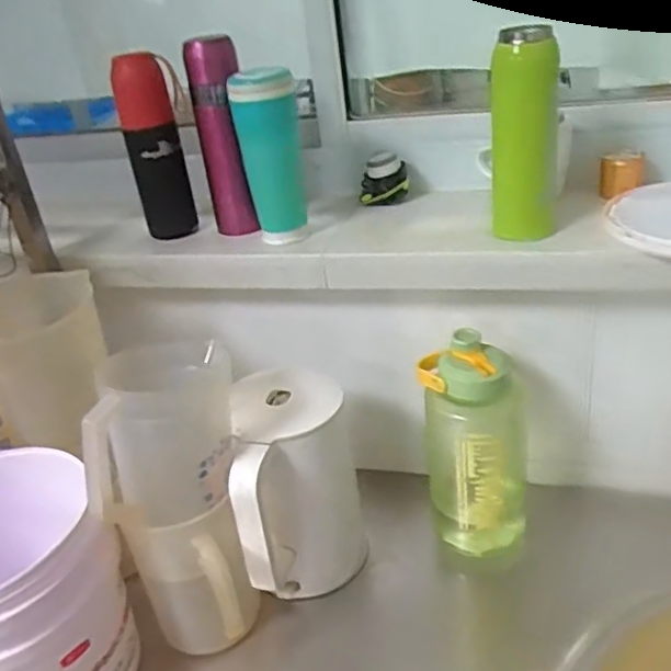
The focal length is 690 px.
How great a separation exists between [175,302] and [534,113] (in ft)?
1.541

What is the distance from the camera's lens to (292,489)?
72.9cm

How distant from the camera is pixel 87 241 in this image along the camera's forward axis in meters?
0.927

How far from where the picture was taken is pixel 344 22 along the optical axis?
88.9 centimetres

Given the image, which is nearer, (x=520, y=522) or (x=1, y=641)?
(x=1, y=641)

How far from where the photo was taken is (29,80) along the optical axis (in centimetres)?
109.2

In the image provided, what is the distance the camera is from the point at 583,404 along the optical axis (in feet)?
2.766

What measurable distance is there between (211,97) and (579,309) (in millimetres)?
504

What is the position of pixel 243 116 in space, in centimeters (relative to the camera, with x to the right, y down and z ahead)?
(-10.5, -25.1, 78.7)

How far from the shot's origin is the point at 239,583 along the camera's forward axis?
76.0 cm

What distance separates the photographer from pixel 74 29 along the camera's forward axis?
114.0 centimetres

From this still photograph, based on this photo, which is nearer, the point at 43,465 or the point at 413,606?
the point at 43,465

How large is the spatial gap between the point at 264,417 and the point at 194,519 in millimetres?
136

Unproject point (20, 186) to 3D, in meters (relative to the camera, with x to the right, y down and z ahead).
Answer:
(-0.392, -0.185, 0.853)

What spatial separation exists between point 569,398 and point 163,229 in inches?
22.12

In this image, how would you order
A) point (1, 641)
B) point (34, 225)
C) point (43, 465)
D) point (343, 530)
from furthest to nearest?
1. point (34, 225)
2. point (343, 530)
3. point (43, 465)
4. point (1, 641)

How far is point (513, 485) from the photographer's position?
81.2 cm

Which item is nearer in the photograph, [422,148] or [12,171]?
[12,171]

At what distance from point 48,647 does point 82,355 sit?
28.6 centimetres

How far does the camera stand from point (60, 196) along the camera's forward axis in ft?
3.024

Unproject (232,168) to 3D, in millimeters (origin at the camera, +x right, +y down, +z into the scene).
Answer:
(-126, -206, 846)

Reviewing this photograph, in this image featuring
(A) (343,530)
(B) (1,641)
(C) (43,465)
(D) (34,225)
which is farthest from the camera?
(D) (34,225)

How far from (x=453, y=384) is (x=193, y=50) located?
0.489m
